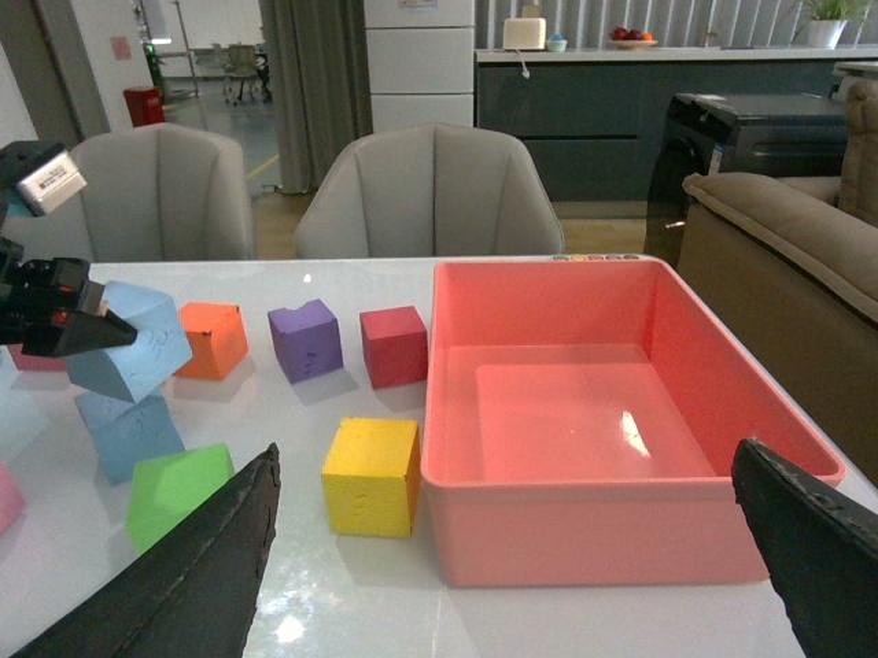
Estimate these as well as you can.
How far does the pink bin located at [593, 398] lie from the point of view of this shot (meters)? 0.543 m
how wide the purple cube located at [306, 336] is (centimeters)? 7.2 cm
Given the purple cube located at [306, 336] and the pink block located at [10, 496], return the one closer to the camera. The pink block
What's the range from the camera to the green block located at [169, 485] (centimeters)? 36.5 cm
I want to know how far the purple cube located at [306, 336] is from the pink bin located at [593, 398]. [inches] 11.7 in
